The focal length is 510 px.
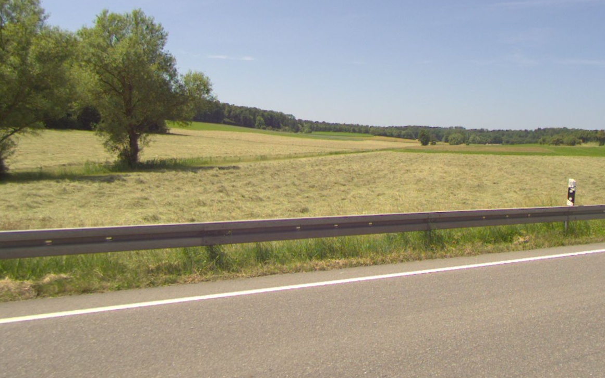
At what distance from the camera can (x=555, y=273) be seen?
7162 millimetres

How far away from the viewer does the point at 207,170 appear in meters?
41.5

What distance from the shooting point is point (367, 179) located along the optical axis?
43861 millimetres

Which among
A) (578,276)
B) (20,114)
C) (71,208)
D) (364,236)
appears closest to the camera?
(578,276)

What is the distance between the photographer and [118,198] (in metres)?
23.7

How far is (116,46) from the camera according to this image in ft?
136

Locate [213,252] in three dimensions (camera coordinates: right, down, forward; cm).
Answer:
(-120, 82, 694)

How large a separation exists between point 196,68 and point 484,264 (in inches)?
1803

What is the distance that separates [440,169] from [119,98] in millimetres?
36838

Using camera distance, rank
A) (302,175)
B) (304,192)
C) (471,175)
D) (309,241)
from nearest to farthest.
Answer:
(309,241), (304,192), (302,175), (471,175)

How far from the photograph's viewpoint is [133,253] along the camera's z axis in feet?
26.8

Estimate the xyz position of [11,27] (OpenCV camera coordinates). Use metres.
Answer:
(-17.53, -9.33, 30.21)

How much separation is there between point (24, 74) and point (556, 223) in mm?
33806

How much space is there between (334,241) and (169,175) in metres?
28.2

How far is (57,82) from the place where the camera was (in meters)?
35.5

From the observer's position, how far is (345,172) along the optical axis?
47.3m

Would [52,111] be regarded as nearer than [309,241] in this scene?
No

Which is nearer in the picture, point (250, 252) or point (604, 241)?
point (250, 252)

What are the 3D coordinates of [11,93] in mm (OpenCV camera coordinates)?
(-18541, -5845, 32197)

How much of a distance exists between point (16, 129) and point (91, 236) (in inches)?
1358

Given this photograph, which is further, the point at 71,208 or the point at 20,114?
the point at 20,114

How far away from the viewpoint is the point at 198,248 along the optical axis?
22.5 ft

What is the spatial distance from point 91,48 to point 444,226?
38797 millimetres
